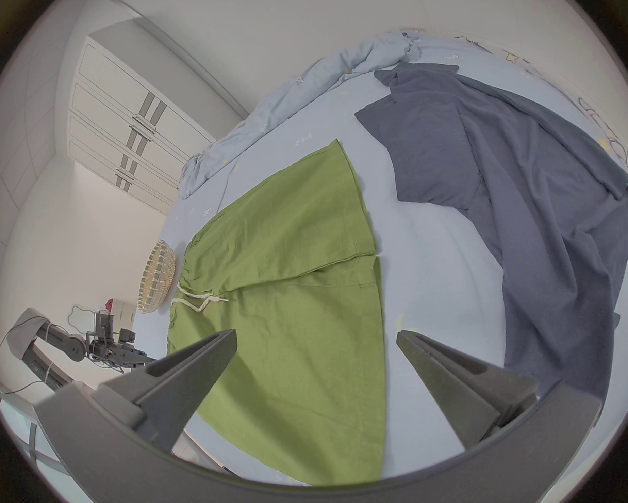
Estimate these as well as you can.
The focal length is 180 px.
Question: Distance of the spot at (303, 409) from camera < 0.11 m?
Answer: no

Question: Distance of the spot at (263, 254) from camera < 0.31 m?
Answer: yes

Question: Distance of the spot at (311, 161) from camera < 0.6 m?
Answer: yes

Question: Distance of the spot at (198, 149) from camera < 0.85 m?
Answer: no

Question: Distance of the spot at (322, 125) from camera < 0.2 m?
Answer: no

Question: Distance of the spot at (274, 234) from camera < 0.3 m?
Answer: yes

